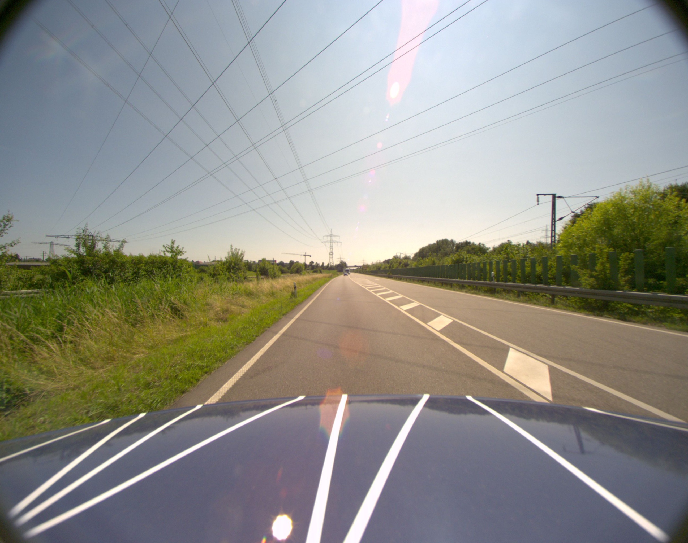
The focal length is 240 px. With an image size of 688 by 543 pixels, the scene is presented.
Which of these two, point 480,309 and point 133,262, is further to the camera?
point 133,262

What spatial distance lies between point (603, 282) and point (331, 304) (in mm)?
10078

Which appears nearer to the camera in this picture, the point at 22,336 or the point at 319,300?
the point at 22,336

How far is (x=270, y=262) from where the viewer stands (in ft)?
147

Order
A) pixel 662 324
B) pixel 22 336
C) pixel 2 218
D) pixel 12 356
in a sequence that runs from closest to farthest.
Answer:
pixel 12 356 → pixel 22 336 → pixel 662 324 → pixel 2 218

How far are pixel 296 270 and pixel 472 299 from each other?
6071cm

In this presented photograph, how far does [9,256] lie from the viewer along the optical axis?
1033cm

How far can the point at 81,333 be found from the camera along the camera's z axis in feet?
15.7

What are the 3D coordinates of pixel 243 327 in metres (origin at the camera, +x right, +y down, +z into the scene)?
(-2.87, 1.50, 6.81)

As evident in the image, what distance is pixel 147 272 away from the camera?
1655 cm

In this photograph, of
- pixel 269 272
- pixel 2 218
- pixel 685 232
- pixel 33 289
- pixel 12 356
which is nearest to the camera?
pixel 12 356

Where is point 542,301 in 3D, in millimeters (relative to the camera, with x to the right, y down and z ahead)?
(8530, 1174, 10441)

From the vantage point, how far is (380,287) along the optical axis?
2300 cm

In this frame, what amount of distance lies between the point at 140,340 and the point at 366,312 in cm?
678

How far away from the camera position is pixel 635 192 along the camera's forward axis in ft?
32.1

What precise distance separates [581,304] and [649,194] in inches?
210

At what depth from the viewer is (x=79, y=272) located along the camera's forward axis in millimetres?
12577

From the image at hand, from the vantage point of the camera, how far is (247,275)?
3265 cm

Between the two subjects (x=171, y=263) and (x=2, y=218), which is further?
(x=171, y=263)

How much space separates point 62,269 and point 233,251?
19.8 metres

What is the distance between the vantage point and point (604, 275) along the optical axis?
7.69 metres

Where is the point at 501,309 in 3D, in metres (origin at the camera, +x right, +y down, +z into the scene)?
(6.04, 1.34, 9.35)

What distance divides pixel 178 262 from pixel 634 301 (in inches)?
977
